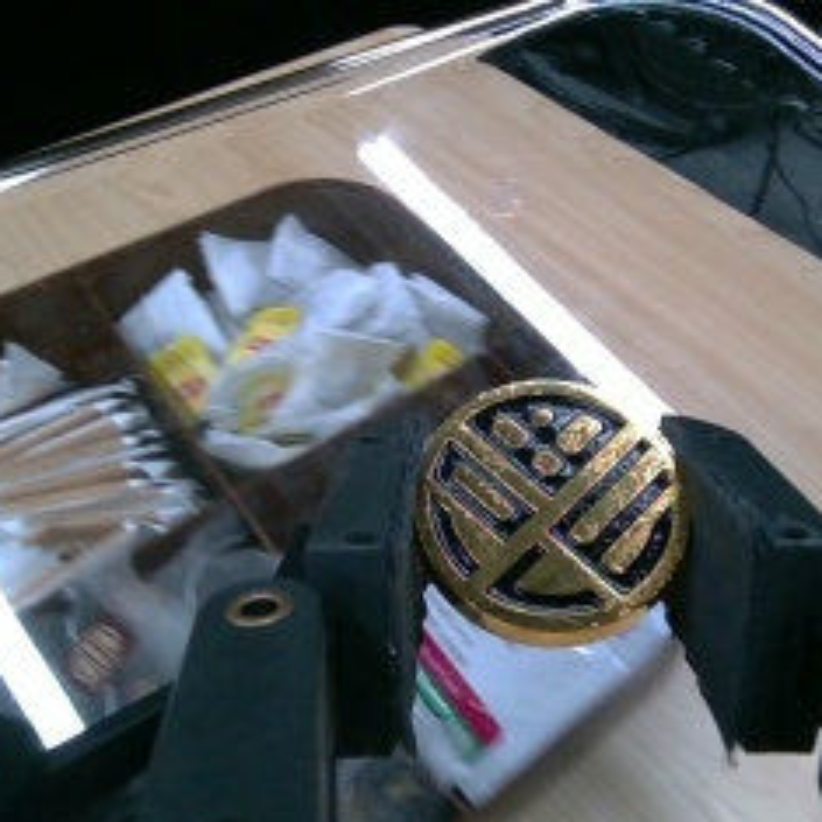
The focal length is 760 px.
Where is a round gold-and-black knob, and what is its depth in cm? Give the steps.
Location: (547, 515)
Edge pixels: (552, 383), (552, 645)
Size in pixels = 645 − 383 = 262 px
Actual size ≈ 3.2 cm
Distance = focal length × actual size / size in pixels = 760 × 3.2 / 262 = 9.3 cm
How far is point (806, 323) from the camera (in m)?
0.387
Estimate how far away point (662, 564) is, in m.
0.084
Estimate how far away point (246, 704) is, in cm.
5.6
